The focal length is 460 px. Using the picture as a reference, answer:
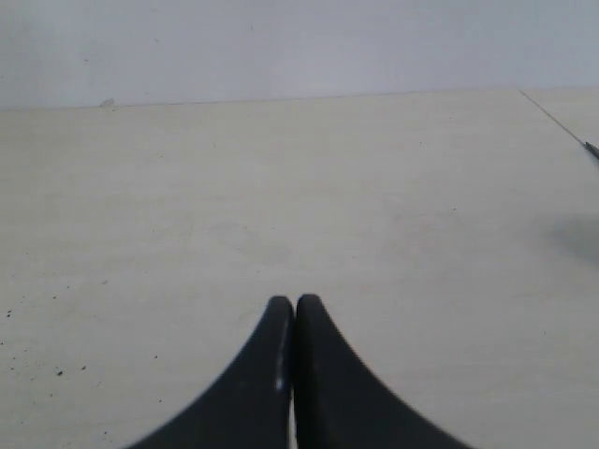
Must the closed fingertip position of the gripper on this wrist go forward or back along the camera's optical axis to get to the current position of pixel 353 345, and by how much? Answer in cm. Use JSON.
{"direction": "forward", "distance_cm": 18.9}

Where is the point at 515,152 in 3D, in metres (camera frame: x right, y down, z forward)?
(0.249, -0.061, 0.535)

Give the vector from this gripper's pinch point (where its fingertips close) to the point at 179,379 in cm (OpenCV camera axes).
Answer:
(-7.4, 7.7, 17.1)

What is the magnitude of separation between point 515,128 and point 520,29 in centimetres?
15.6

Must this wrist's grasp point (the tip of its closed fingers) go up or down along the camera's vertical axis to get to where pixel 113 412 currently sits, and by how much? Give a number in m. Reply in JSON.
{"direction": "down", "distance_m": 0.089}

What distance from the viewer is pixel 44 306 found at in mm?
345

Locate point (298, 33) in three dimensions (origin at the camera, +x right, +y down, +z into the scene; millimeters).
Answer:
(0, -233, 627)

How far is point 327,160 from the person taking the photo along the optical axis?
0.53 m

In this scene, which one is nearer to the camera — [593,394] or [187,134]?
[593,394]

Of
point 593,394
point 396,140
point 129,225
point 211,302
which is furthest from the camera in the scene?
point 396,140

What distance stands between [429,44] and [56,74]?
0.52 metres

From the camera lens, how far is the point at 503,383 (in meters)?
0.28

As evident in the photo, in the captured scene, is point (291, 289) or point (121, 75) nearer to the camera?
point (291, 289)

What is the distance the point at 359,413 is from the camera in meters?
0.07

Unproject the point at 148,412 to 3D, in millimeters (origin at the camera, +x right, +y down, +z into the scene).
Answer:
(-88, 121, 272)

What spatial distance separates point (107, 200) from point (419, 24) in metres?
0.46

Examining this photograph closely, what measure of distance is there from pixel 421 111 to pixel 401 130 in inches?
2.77

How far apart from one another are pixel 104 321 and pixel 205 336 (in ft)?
0.25

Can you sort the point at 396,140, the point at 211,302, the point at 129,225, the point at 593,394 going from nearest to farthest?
the point at 593,394 < the point at 211,302 < the point at 129,225 < the point at 396,140

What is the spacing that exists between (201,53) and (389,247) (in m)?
0.40

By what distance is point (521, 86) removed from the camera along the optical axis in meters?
0.69

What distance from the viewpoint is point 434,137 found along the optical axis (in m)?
0.57

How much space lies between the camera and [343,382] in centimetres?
7.7

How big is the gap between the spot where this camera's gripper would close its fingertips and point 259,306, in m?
0.23

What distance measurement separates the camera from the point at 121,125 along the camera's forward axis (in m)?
0.62

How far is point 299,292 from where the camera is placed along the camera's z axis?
35.1 centimetres

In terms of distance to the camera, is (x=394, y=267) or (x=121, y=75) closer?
(x=394, y=267)
